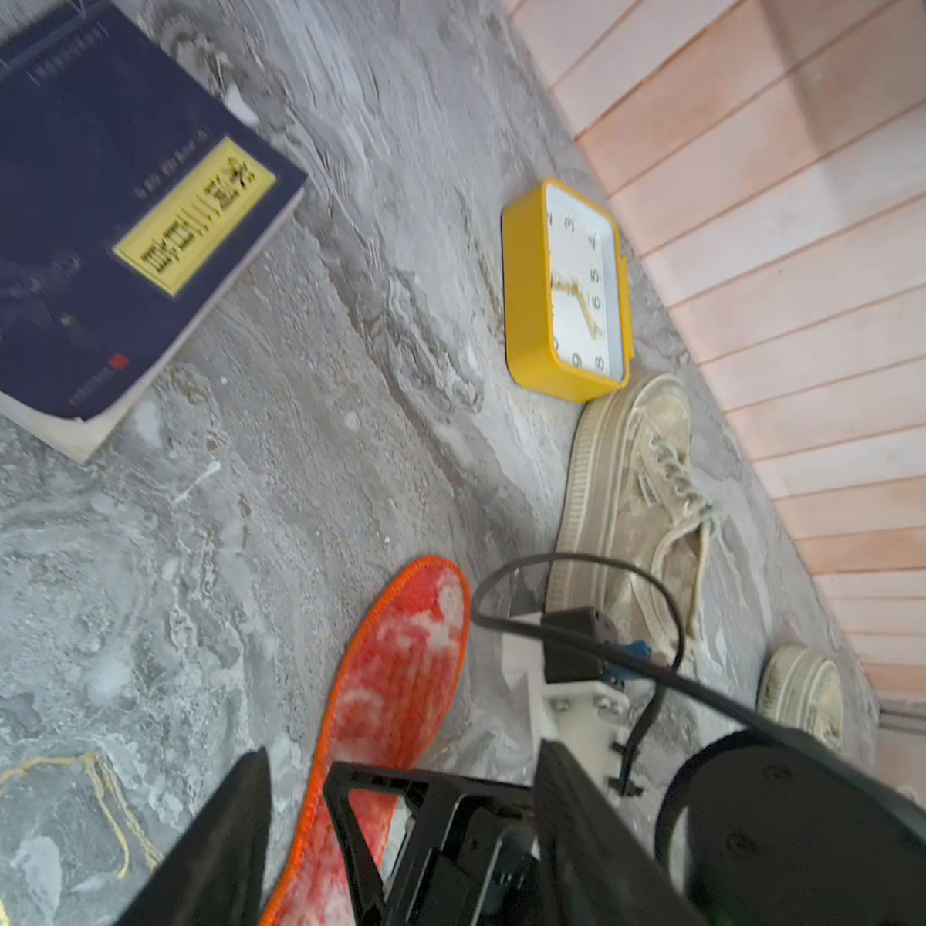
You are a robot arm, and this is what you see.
Question: Tap the orange-red insole located at (403, 657) on its left side, camera view. Does the orange-red insole located at (403, 657) end up closer or farther, relative to the beige sneaker located at (640, 515)? Return JSON.
Answer: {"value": "closer"}

Question: If the beige sneaker located at (640, 515) and the orange-red insole located at (403, 657) swapped places, which way would the orange-red insole located at (403, 657) have to move across the image, right or left? Return JSON.
Answer: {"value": "right"}

